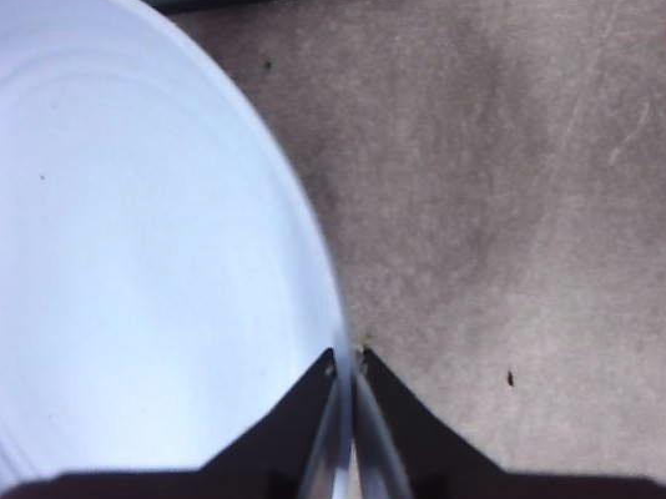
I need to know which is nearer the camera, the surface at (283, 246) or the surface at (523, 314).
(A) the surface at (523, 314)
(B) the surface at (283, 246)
B
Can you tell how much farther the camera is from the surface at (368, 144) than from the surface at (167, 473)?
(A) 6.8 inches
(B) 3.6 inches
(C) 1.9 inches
A
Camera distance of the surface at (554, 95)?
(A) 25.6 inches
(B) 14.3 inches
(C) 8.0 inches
C
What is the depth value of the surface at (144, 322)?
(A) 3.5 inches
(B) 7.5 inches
B
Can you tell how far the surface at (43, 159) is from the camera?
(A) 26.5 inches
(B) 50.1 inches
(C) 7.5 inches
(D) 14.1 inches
C
